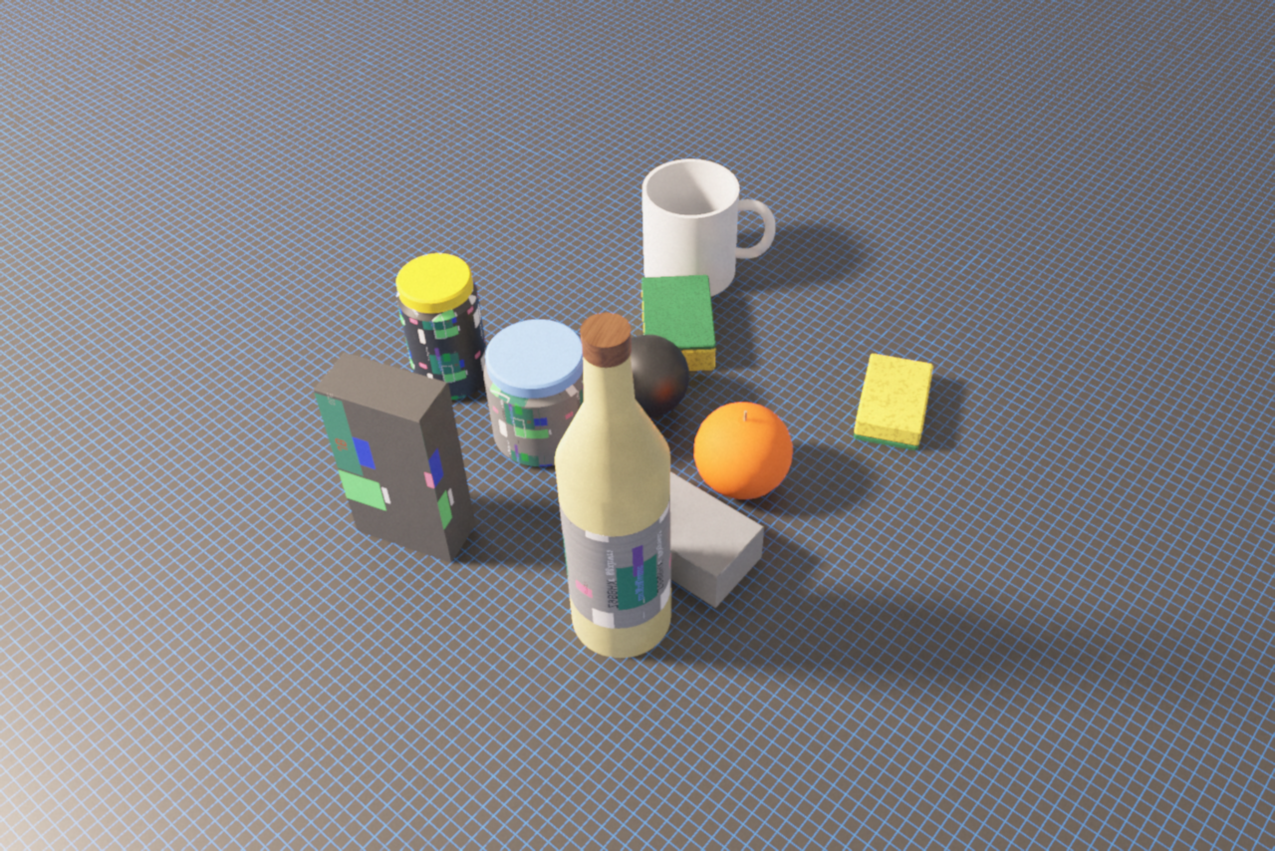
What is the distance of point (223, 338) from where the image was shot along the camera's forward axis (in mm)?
1165

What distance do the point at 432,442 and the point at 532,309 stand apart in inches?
12.84

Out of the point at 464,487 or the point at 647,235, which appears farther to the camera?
the point at 647,235

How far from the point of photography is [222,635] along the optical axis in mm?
939

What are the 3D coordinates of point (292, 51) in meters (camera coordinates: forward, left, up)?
(1.516, 0.429, 0.465)

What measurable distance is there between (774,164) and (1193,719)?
72.1cm

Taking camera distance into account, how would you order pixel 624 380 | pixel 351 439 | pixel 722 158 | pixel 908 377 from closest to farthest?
pixel 624 380
pixel 351 439
pixel 908 377
pixel 722 158

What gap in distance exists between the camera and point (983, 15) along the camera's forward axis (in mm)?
1538

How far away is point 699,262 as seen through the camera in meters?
1.154

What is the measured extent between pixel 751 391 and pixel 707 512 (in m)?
0.182

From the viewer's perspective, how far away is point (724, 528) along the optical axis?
3.107 feet

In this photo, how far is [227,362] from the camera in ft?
3.750

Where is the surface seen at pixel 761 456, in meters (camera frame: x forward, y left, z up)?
(0.967, -0.098, -0.025)

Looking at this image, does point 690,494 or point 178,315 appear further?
point 178,315

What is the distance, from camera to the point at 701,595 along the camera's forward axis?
0.947 m

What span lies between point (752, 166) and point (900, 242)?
0.195 m

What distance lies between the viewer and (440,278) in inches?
40.59
